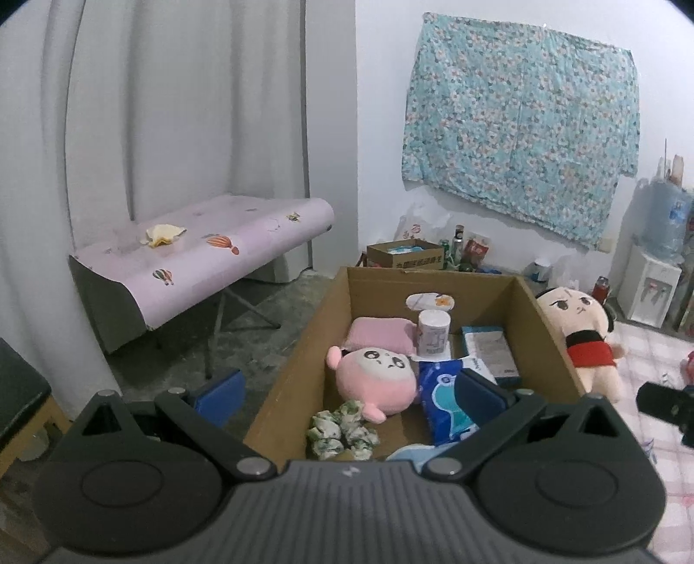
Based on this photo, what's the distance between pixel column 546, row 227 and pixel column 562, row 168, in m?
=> 0.34 m.
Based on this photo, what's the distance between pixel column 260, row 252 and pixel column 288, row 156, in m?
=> 0.73 m.
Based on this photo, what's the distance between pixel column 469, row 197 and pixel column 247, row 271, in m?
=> 1.32 m.
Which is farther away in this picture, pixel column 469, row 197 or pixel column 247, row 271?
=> Pixel column 469, row 197.
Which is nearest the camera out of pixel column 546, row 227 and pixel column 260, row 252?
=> Pixel column 260, row 252.
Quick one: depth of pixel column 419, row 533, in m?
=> 0.04 m.
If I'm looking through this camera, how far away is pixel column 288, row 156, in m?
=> 1.36 m.
